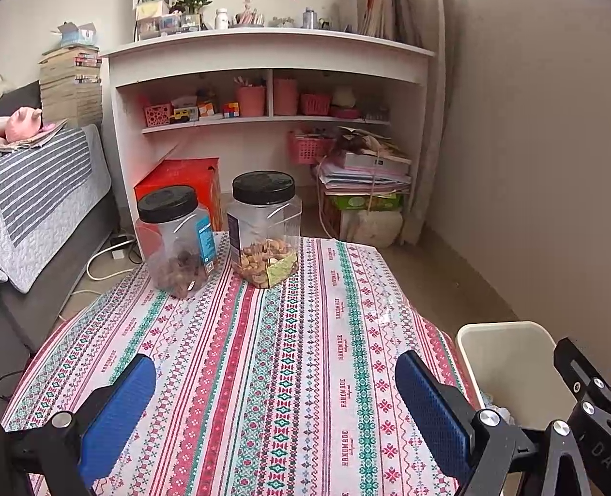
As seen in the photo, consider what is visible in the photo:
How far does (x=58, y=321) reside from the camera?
63.9 cm

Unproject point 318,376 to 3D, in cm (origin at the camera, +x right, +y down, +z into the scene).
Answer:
(1.8, 15.4, 33.4)

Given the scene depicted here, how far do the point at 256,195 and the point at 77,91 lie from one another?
2.985 feet

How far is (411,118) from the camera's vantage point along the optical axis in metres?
0.951

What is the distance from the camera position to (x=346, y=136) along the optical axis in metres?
0.981

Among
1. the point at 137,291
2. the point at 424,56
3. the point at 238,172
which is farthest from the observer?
the point at 238,172

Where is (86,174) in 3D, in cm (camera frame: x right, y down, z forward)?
(-75.2, -28.0, 81.6)

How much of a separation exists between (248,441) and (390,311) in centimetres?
27.2

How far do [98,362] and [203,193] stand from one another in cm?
69.9

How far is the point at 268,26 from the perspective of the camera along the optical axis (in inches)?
37.17

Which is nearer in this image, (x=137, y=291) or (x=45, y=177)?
(x=137, y=291)

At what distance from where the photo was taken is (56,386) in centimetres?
25.9

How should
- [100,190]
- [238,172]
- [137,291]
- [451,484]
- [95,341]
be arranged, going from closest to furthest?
[451,484] < [95,341] < [137,291] < [100,190] < [238,172]

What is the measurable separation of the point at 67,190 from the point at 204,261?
658 millimetres

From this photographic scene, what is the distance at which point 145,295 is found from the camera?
1.465ft

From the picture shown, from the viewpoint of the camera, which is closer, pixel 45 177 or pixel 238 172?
pixel 45 177

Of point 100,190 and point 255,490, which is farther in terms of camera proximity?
point 100,190

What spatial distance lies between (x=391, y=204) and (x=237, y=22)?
0.878 m

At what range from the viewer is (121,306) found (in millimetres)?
417

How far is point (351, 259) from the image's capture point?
547 millimetres

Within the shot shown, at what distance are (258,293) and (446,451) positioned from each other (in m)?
0.411

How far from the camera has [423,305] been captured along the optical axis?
0.842m

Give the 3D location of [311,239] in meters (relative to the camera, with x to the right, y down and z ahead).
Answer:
(0.011, -0.017, 0.601)
